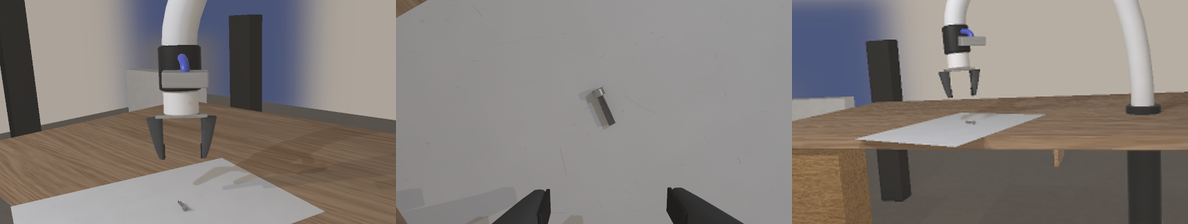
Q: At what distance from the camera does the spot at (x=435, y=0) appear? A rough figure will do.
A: Approx. 0.19 meters
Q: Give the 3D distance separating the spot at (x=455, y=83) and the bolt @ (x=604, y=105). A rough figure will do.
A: Approx. 0.12 meters
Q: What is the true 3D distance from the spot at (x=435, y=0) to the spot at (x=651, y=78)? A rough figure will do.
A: Approx. 0.17 meters
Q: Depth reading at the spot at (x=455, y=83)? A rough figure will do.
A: Approx. 0.20 meters
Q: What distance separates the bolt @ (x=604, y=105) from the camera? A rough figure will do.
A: Approx. 0.20 meters
